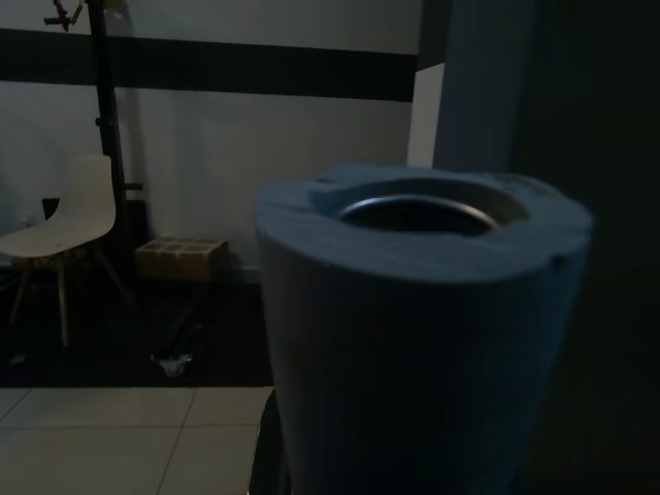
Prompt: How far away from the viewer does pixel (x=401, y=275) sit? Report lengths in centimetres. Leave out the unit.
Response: 5.8

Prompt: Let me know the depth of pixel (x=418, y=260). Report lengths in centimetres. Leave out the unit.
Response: 6.1

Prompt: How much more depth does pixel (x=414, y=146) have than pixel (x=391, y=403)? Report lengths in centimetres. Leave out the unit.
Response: 65.1

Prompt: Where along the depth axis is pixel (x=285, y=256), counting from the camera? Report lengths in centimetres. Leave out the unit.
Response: 6.6

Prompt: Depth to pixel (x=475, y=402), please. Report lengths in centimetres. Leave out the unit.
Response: 7.0

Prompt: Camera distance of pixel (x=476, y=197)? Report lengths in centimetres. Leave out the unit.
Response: 8.3

